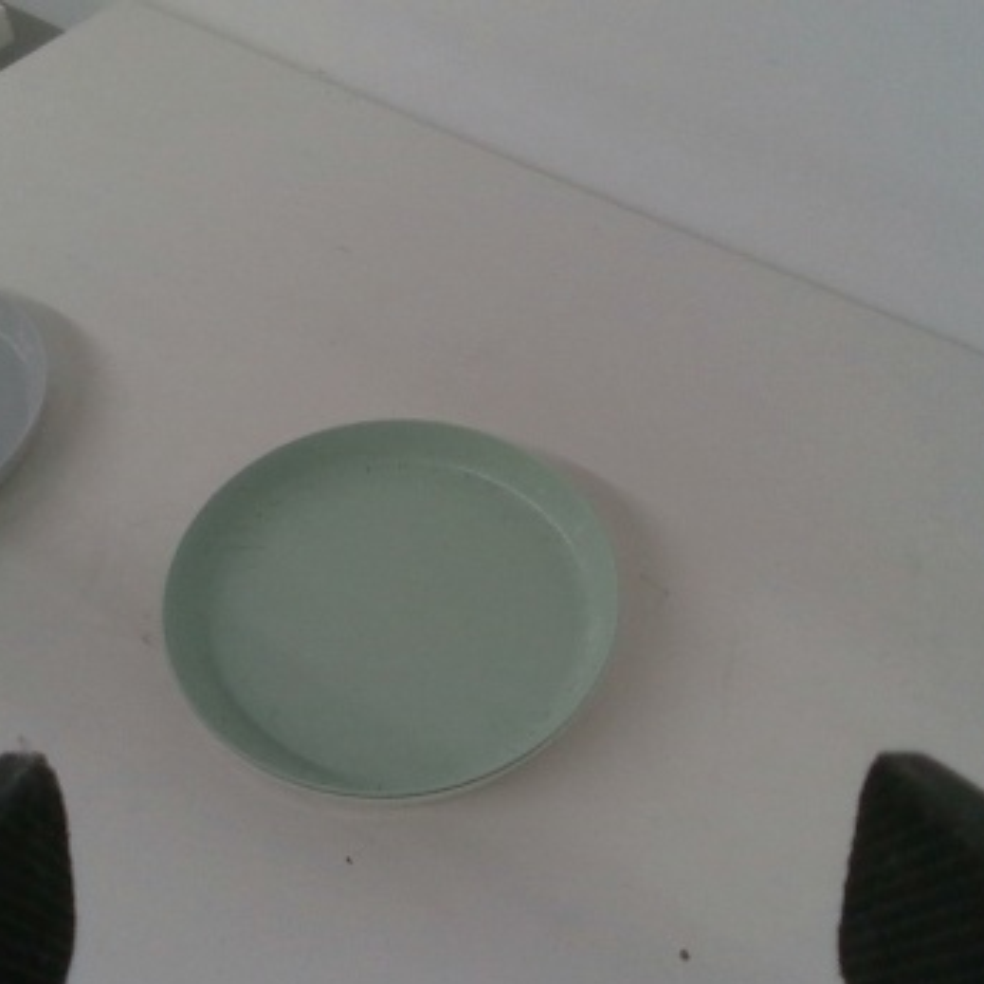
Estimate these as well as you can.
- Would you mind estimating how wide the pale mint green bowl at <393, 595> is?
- That'd be about 185 mm.
